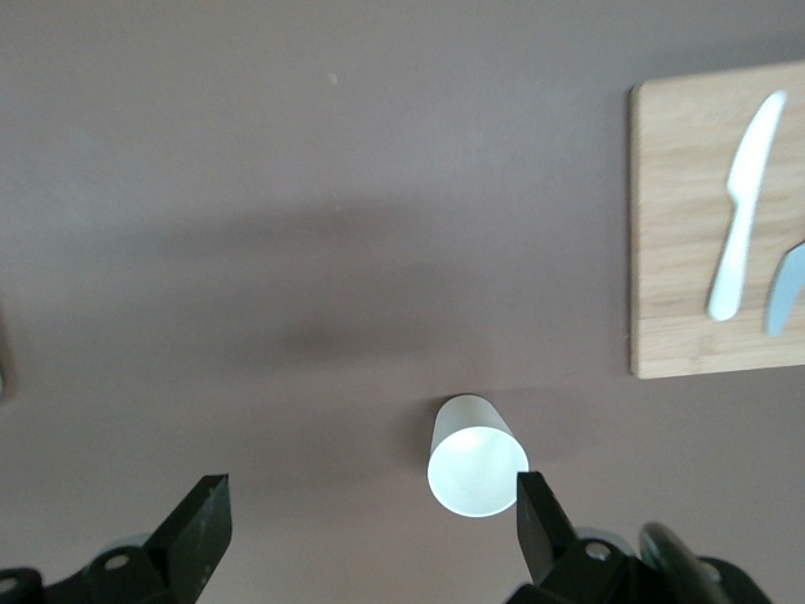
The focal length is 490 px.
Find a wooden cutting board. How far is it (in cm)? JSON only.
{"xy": [692, 120], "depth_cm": 36.5}
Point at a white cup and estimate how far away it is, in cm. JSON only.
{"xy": [476, 462], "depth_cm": 41.5}
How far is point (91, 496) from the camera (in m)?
0.465
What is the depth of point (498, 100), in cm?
37.6
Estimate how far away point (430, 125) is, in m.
0.381
